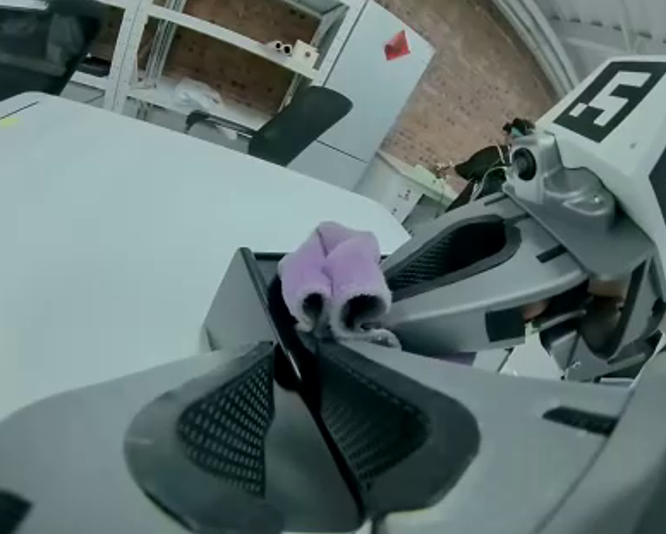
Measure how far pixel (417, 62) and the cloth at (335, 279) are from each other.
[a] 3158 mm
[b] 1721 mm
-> b
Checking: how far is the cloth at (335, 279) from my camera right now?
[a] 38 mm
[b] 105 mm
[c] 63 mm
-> b
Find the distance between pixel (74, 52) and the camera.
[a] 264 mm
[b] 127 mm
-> a
